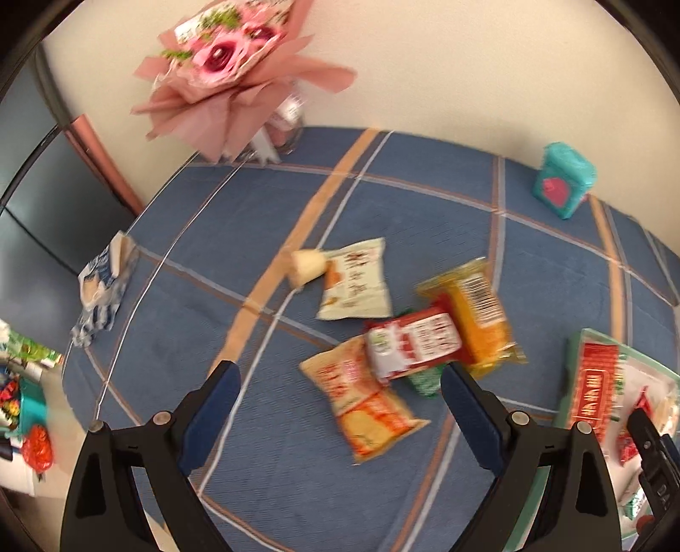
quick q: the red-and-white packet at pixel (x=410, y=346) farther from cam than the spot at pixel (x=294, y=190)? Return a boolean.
false
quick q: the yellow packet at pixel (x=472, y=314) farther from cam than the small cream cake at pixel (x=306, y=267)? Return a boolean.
false
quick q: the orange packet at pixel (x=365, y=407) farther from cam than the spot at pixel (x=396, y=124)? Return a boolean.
false
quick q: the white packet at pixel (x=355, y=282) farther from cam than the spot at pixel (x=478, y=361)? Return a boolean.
true
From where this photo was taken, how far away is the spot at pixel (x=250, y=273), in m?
0.295 m
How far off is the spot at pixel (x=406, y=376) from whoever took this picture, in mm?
196 mm
